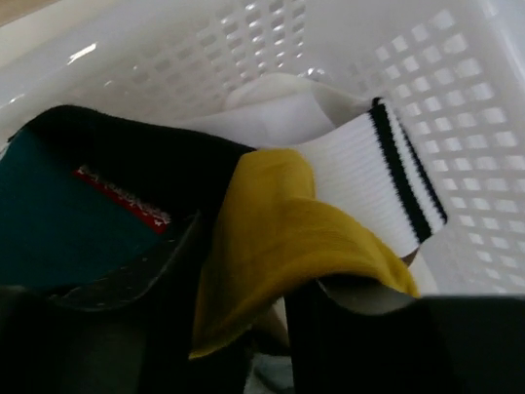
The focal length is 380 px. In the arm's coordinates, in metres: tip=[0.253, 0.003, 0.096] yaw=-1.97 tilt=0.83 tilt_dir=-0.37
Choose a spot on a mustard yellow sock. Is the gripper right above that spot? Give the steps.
Mustard yellow sock: pixel (279, 218)
Going straight down, the gripper lands at: (239, 214)
Error right in the picture ≈ 0.013 m
Error up in the picture ≈ 0.005 m
Picture right, in the arm's axes = (cos(yaw), sin(yaw)) = (cos(-1.97), sin(-1.97)) = (-0.389, -0.921)
Picture up, in the arm's axes = (-sin(yaw), cos(yaw)) = (0.921, -0.389)
Move = error right × picture right + error up × picture up = 0.013 × (-0.389, -0.921) + 0.005 × (0.921, -0.389) = (0.000, -0.014) m
Target = tip + move = (0.253, 0.003) + (0.000, -0.014) = (0.253, -0.011) m
Length of the move = √(0.000² + (-0.014)²) = 0.014 m
Lined up (within 0.02 m)? 0.014 < 0.02, so yes
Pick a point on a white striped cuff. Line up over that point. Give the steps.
White striped cuff: pixel (376, 170)
Going straight down, the gripper lands at: (239, 214)
Error right in the picture ≈ 0.057 m
Error up in the picture ≈ 0.016 m
Picture right, in the arm's axes = (cos(yaw), sin(yaw)) = (cos(-1.97), sin(-1.97)) = (-0.389, -0.921)
Picture up, in the arm's axes = (-sin(yaw), cos(yaw)) = (0.921, -0.389)
Move = error right × picture right + error up × picture up = 0.057 × (-0.389, -0.921) + 0.016 × (0.921, -0.389) = (-0.007, -0.059) m
Target = tip + move = (0.253, 0.003) + (-0.007, -0.059) = (0.246, -0.056) m
Length of the move = √((-0.007)² + (-0.059)²) = 0.059 m
Lined up to begin with (within 0.02 m)? 0.059 ≥ 0.02, so no
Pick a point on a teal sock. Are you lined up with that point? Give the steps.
Teal sock: pixel (35, 228)
Going straight down, the gripper lands at: (239, 214)
Error right in the picture ≈ -0.070 m
Error up in the picture ≈ -0.002 m
Picture right, in the arm's axes = (cos(yaw), sin(yaw)) = (cos(-1.97), sin(-1.97)) = (-0.389, -0.921)
Picture up, in the arm's axes = (-sin(yaw), cos(yaw)) = (0.921, -0.389)
Move = error right × picture right + error up × picture up = -0.070 × (-0.389, -0.921) + (-0.002) × (0.921, -0.389) = (0.025, 0.065) m
Target = tip + move = (0.253, 0.003) + (0.025, 0.065) = (0.278, 0.068) m
Length of the move = √(0.025² + 0.065²) = 0.070 m
Lined up (within 0.02 m)? 0.070 ≥ 0.02, so no
